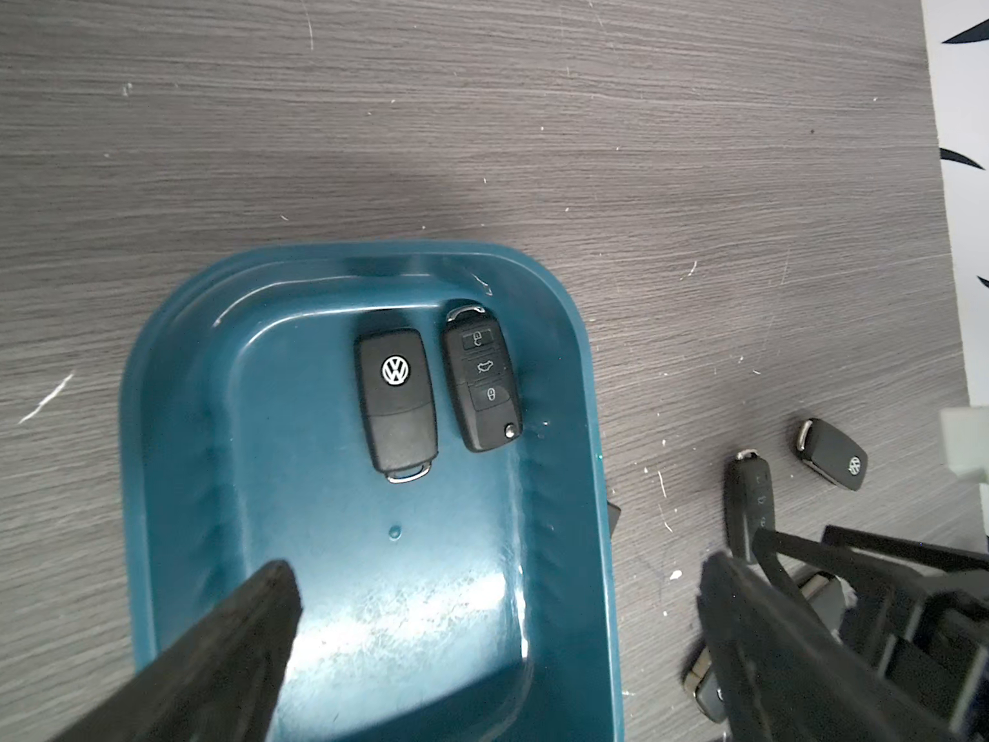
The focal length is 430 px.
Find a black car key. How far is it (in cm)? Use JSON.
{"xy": [395, 382], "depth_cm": 19.8}
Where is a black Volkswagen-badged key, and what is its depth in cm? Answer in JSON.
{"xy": [833, 455], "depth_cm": 32.7}
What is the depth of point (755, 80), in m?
0.335
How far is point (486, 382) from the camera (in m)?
0.215
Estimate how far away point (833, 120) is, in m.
0.370
